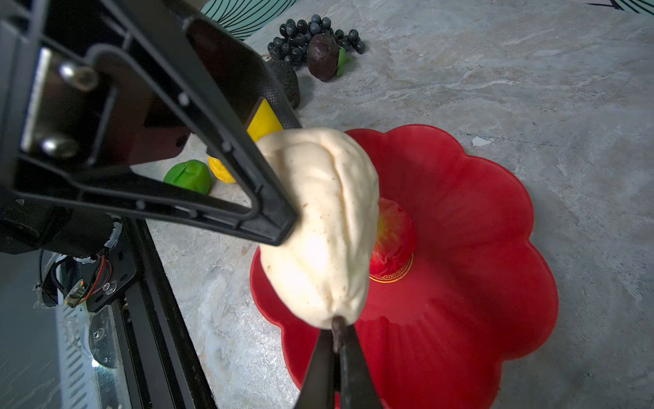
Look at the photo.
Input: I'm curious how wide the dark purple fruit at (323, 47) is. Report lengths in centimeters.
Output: 5.1
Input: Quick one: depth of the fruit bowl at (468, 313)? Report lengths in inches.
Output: 7.8
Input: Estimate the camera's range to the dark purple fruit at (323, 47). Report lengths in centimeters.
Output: 36.3
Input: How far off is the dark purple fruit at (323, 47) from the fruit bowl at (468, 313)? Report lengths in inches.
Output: 15.0
